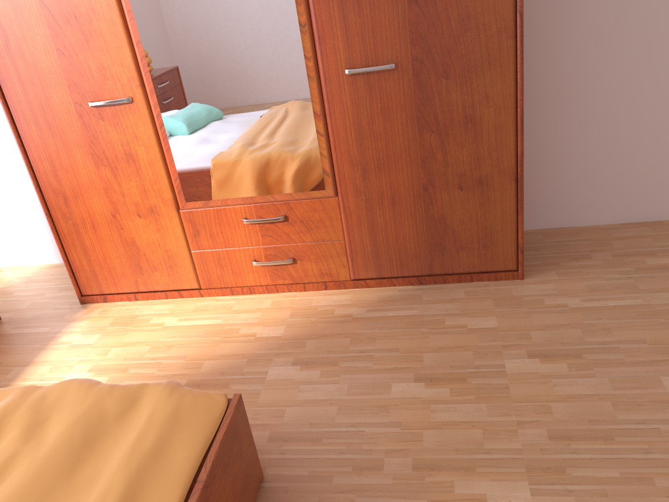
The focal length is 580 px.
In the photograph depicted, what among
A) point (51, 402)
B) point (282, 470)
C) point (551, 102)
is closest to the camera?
point (51, 402)

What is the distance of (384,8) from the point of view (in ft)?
6.47

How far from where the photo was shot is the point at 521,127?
6.83 ft

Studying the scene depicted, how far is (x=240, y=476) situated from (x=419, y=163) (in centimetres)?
130

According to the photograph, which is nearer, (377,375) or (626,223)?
(377,375)

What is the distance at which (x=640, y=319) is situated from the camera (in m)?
2.02

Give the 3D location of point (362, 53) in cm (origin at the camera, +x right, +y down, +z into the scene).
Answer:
(10, -70, 205)

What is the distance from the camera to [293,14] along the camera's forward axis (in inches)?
79.3

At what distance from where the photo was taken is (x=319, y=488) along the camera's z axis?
1.57m

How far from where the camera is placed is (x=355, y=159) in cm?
223

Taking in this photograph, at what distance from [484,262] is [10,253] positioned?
2.58m

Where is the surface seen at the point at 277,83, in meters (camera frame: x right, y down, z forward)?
(-0.21, -0.62, 2.13)

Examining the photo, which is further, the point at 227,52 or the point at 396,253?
the point at 396,253

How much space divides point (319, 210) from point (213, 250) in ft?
1.69

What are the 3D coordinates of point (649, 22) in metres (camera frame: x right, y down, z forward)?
(1.25, -0.90, 2.29)

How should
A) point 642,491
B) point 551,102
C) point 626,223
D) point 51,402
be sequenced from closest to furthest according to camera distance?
point 642,491 → point 51,402 → point 551,102 → point 626,223

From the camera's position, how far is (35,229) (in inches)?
124

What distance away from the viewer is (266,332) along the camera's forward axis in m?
2.29

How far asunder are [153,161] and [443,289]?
1297 millimetres

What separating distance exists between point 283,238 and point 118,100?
0.84 meters

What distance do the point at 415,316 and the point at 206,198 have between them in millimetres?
977

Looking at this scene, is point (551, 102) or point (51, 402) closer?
point (51, 402)

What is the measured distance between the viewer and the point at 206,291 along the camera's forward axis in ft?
8.56
